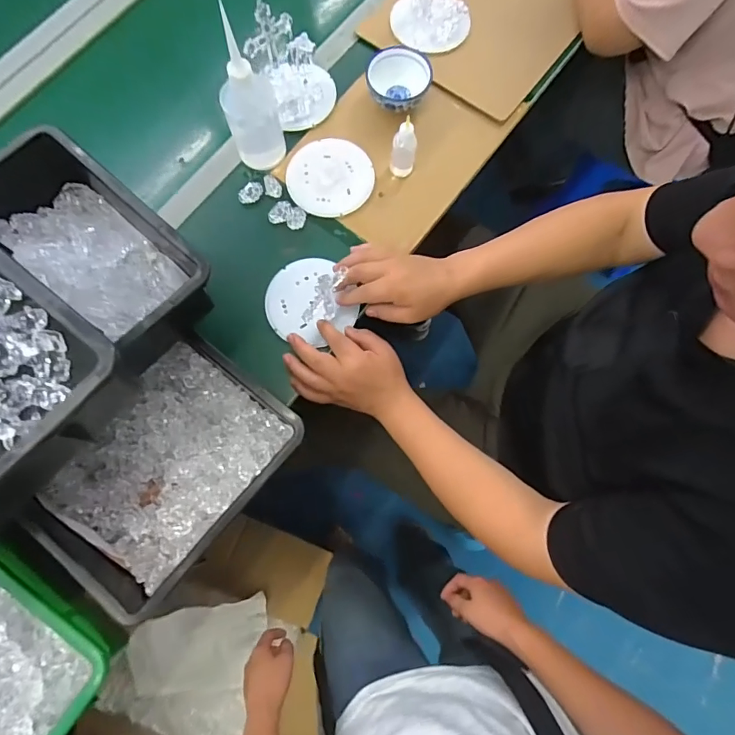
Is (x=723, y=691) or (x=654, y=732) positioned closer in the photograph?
(x=654, y=732)

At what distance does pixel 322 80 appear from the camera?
752 millimetres

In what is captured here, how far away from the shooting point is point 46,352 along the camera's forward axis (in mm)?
428

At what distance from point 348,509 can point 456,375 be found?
0.48m

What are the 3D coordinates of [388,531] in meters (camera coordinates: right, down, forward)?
(0.058, 0.450, 1.267)

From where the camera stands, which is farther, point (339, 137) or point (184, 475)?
point (339, 137)

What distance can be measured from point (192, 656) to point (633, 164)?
1450 millimetres

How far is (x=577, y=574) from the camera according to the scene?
45.8 cm

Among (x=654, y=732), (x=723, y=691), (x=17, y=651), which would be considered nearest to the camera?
(x=654, y=732)

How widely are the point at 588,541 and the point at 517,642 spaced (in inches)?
5.51

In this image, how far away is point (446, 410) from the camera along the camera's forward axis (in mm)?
803

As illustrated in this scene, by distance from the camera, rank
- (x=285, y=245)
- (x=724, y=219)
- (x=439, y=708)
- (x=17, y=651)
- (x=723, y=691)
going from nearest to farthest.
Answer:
(x=724, y=219) < (x=439, y=708) < (x=17, y=651) < (x=285, y=245) < (x=723, y=691)

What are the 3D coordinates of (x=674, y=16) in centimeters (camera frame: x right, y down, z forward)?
(46.8, -53.4, 70.4)

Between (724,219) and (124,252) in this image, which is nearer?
(724,219)

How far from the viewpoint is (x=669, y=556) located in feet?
1.24

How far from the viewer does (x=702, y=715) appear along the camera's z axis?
1.15 meters

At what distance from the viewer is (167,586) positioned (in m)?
0.49

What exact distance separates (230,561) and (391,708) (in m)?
0.65

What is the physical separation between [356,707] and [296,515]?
2.632ft

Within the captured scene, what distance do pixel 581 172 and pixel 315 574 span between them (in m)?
1.24

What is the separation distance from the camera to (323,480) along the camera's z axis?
1.25m

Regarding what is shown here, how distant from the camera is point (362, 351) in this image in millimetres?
608

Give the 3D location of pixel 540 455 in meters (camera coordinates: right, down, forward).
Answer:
(0.225, 0.115, 0.603)
